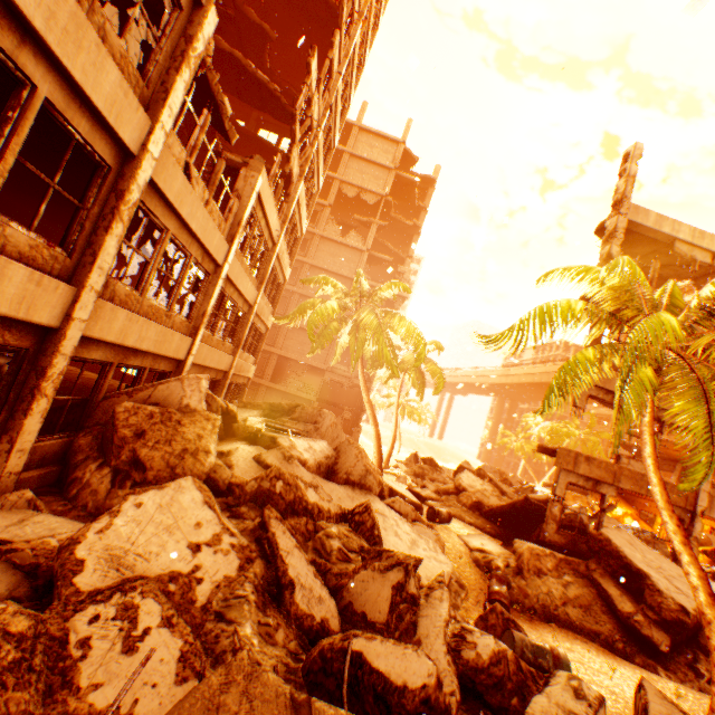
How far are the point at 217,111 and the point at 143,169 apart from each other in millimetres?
3458

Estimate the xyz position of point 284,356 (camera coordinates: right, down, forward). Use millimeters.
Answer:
(-7081, -54, 34594)

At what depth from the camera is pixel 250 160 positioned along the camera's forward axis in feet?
37.5

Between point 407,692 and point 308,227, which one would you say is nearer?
point 407,692

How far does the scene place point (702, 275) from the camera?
14.8m

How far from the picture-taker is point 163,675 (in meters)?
3.00

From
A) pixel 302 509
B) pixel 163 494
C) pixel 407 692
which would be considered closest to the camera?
pixel 407 692

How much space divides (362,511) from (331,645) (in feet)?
12.9

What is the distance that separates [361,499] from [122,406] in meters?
6.04

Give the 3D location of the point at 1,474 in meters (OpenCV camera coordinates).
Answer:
(-5.14, 1.69, 5.17)

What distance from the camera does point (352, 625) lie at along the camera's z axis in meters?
4.39

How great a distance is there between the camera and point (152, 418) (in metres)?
6.62

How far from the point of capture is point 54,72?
423 cm

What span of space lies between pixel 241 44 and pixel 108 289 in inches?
715

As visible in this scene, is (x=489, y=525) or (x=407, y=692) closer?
(x=407, y=692)

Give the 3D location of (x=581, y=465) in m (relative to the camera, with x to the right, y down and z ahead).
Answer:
(7.37, 3.55, 11.77)

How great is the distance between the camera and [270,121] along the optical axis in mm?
21844

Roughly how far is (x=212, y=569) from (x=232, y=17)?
22444 millimetres

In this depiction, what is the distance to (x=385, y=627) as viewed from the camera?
426 centimetres

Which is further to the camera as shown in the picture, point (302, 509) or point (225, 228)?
point (225, 228)

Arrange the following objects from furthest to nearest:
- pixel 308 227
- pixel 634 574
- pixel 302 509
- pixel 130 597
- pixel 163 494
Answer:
1. pixel 308 227
2. pixel 634 574
3. pixel 302 509
4. pixel 163 494
5. pixel 130 597

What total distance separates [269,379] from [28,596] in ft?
98.6

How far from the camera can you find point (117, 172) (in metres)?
5.71
